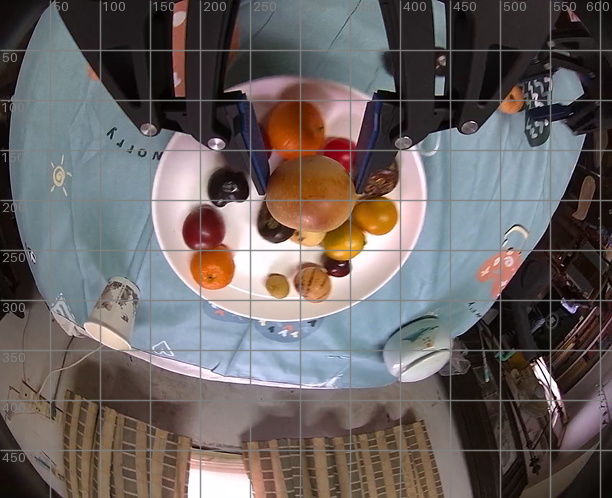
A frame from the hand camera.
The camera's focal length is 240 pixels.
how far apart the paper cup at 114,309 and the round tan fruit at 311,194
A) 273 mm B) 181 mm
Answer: A)
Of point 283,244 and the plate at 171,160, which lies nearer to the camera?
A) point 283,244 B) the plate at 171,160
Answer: B)
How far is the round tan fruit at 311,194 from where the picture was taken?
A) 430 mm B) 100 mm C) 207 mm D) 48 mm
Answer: B)
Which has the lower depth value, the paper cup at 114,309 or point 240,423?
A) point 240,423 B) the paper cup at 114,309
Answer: B)
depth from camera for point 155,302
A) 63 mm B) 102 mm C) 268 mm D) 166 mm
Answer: C)
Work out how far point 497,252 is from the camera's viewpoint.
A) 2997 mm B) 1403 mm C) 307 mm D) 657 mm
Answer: C)
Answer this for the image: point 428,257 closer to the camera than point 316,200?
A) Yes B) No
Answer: B)
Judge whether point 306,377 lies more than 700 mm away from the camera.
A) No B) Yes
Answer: A)
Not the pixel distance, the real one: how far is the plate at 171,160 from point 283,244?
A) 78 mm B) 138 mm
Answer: B)
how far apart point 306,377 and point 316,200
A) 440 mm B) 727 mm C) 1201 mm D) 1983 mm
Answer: A)
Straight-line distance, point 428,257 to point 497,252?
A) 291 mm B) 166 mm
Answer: B)
